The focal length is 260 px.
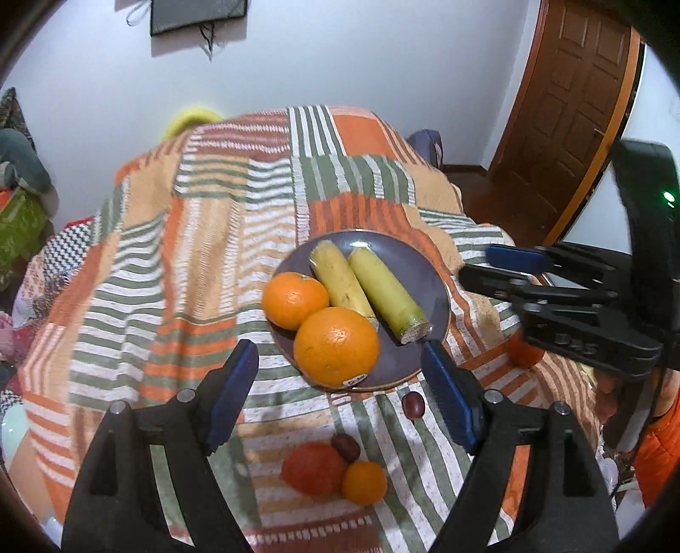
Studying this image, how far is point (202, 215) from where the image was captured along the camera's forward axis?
320 millimetres

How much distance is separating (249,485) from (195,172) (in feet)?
1.355

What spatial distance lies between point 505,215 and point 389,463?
6.374 ft

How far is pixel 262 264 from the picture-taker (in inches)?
11.40

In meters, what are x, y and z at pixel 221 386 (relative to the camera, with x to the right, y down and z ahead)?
(-0.040, 0.038, 0.076)

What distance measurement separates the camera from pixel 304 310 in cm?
21.8

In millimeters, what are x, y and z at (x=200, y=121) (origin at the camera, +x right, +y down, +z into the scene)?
(-617, -673, 883)

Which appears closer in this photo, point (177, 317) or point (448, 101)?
point (177, 317)

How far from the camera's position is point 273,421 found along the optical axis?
19.3 cm

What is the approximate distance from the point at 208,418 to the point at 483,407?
0.086 metres

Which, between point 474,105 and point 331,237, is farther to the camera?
point 474,105

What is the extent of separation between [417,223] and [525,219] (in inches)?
70.27

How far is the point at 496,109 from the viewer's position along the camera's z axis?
1457 millimetres

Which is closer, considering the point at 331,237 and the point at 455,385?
the point at 455,385

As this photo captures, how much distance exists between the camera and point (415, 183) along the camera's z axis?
1.474 feet

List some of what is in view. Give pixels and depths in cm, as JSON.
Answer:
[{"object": "striped cloth", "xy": [204, 238], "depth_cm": 29.3}]

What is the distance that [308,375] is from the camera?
7.50 inches

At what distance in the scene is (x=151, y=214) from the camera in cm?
32.1
